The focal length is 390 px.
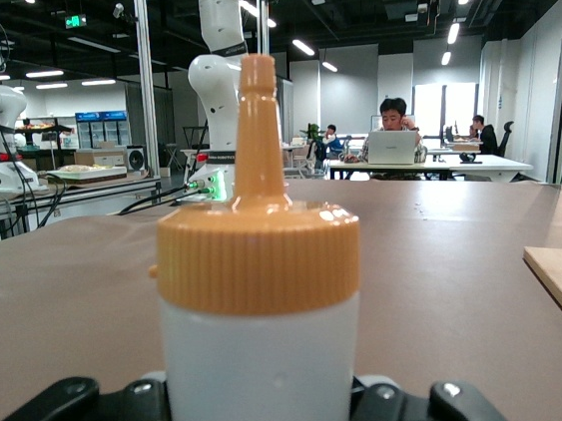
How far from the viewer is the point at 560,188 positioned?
4.347 ft

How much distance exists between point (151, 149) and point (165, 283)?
206.8 cm

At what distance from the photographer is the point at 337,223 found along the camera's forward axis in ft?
0.291

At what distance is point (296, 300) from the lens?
0.270 ft

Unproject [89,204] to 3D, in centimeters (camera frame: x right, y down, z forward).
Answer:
(-79.2, -2.7, 163.2)

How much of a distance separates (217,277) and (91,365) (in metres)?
0.303

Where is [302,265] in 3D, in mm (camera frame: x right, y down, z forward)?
(5, 12, 82)

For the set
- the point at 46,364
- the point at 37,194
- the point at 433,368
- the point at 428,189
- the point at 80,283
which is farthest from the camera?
the point at 37,194

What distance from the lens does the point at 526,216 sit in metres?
0.858

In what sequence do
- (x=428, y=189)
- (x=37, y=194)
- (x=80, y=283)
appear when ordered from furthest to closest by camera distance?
(x=37, y=194) > (x=428, y=189) > (x=80, y=283)

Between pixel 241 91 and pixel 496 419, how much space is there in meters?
0.104

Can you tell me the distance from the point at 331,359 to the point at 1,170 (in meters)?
1.678

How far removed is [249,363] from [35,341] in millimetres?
367

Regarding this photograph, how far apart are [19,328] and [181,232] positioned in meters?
0.404

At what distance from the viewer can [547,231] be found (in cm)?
71.8

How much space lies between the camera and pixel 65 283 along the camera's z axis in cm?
50.9

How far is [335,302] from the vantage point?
88mm

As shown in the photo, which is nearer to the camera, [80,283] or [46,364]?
[46,364]

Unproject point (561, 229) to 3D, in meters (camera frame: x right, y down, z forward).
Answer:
(0.557, 0.038, 0.734)

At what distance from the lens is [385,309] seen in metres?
0.409

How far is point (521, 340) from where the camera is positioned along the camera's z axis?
335mm

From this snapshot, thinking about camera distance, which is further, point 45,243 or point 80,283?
point 45,243

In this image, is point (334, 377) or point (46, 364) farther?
point (46, 364)
